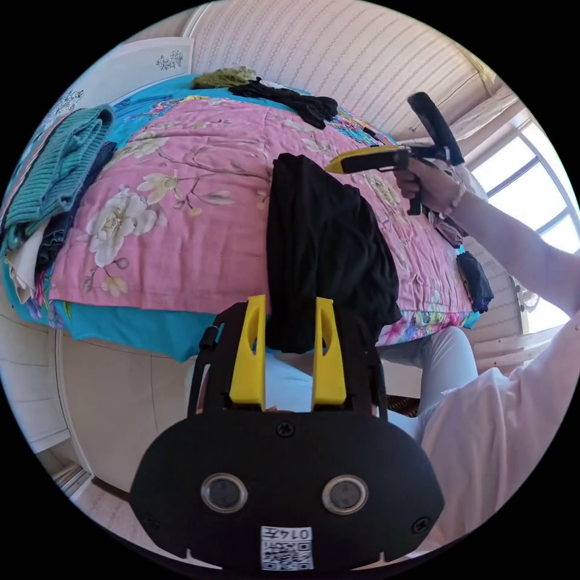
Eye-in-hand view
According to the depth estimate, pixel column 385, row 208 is 475 millimeters from the camera.
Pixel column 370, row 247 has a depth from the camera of 328 millimeters.
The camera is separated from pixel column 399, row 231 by 453 millimeters.
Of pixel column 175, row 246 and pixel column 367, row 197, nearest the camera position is pixel column 175, row 246.
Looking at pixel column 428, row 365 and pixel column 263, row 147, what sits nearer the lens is pixel column 263, row 147.
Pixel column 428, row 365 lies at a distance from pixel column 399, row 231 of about 485 millimeters.
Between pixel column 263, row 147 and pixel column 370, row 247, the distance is 358 millimeters.
